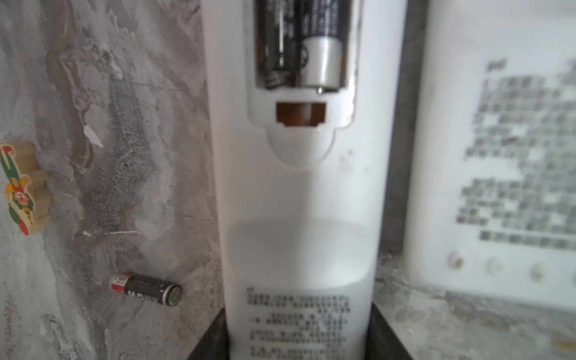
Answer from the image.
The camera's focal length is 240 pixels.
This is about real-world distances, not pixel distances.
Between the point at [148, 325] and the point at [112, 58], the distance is 145 mm.
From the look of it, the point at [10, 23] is 120 mm from the camera.
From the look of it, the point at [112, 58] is 105 mm from the camera.
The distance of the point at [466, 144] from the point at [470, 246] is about 25 mm.
